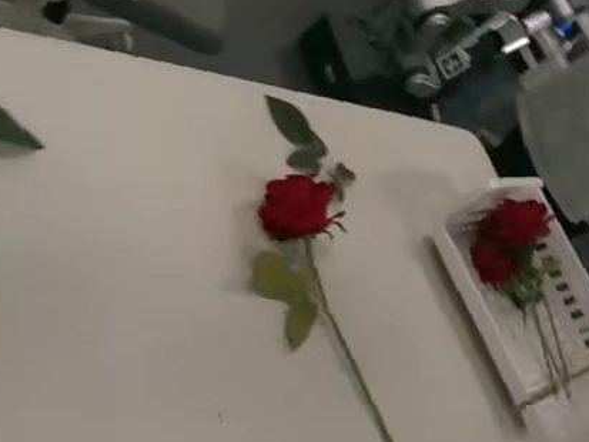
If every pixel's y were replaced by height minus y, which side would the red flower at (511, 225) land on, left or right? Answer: right
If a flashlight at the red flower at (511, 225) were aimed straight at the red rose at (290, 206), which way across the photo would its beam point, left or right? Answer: left
